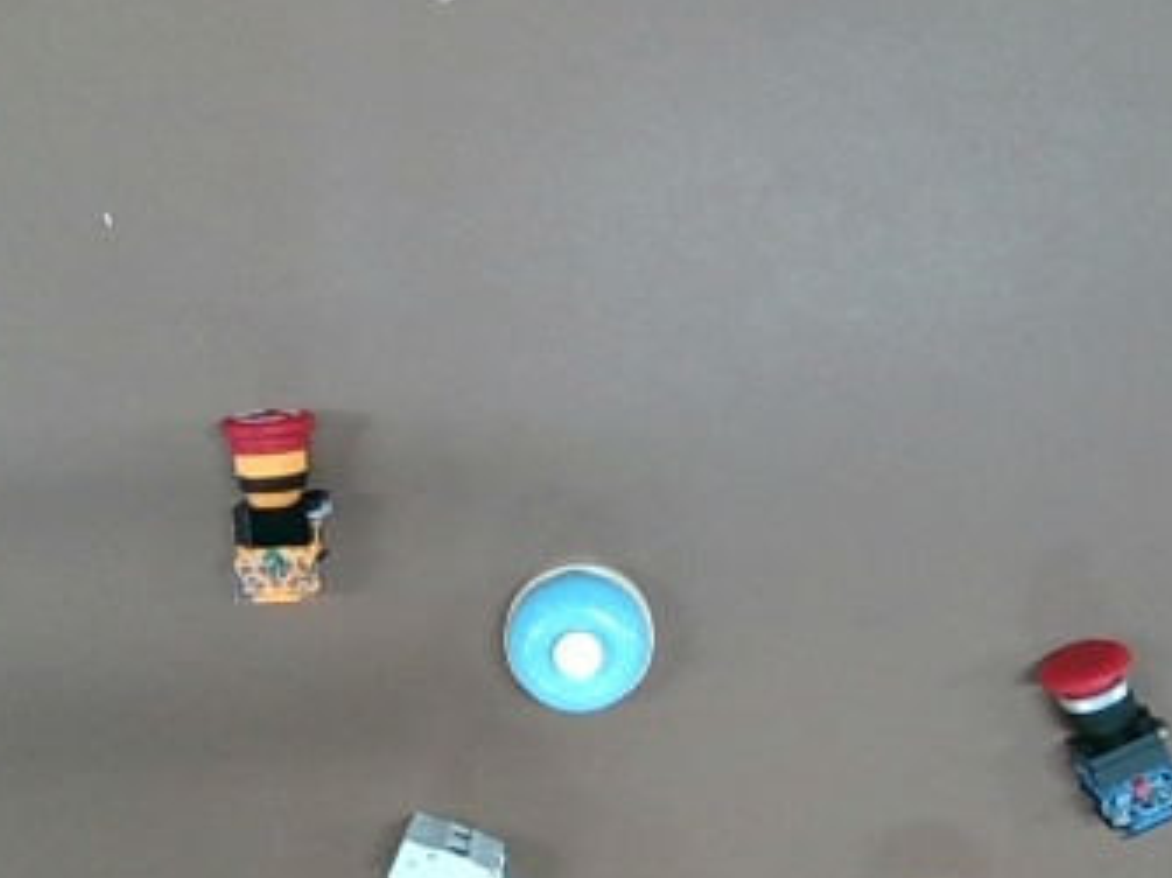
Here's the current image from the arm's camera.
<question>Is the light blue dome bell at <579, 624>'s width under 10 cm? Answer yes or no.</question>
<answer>Yes.</answer>
